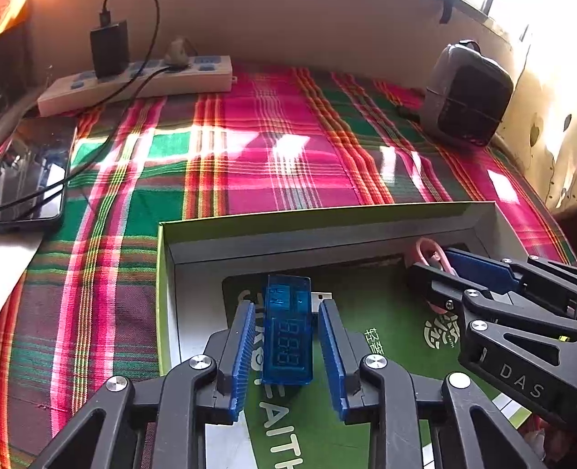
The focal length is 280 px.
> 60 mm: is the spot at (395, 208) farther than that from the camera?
yep
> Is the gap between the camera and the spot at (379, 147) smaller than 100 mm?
nope
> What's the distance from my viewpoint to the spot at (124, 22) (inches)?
8.7 in
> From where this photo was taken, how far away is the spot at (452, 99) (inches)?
10.5 in
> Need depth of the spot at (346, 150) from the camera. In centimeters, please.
25.0 cm
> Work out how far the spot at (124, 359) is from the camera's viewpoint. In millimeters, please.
110 mm
